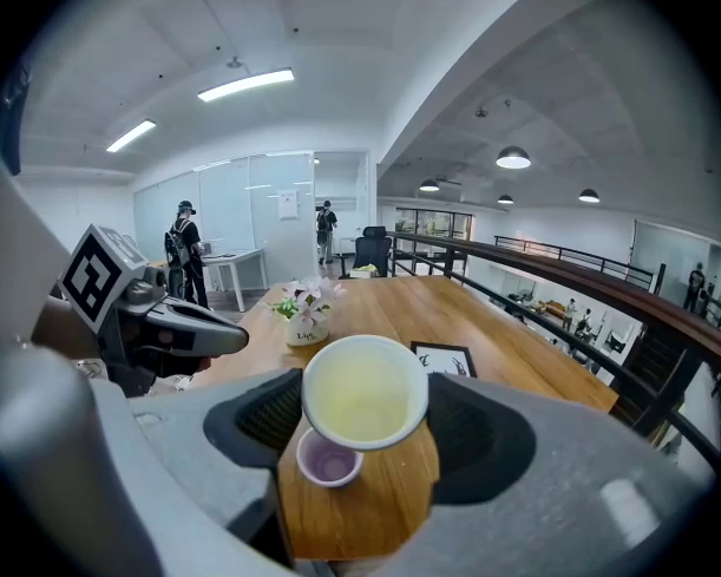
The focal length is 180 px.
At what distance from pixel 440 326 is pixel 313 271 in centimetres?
285.1

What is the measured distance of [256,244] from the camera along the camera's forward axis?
111.24 inches

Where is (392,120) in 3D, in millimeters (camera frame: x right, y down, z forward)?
(423, -2228, 1824)

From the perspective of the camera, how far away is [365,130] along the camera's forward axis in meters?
2.335

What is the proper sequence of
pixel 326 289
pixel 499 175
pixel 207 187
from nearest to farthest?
1. pixel 326 289
2. pixel 207 187
3. pixel 499 175

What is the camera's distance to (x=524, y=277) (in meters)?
4.143

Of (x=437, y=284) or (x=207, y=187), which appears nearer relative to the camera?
(x=437, y=284)

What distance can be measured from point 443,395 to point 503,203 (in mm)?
7009

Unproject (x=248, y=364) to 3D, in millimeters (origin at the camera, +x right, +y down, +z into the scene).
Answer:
(-278, 189, 384)

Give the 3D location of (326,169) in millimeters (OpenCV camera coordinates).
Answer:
(-766, -2659, 3502)

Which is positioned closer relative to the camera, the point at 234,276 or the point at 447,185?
the point at 234,276

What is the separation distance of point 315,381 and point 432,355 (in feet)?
1.266

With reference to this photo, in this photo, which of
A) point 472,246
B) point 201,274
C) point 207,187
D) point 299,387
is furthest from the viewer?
point 207,187

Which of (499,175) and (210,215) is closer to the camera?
(210,215)

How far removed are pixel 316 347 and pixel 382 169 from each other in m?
3.327

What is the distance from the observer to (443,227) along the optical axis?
567.8 centimetres

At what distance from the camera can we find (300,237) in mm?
2892

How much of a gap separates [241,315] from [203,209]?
7.213 ft

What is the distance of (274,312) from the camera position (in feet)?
1.426

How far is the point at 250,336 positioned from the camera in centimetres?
49.0

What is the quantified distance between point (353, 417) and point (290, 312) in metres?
0.342

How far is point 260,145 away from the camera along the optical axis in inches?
88.47

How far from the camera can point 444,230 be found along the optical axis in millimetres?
5730
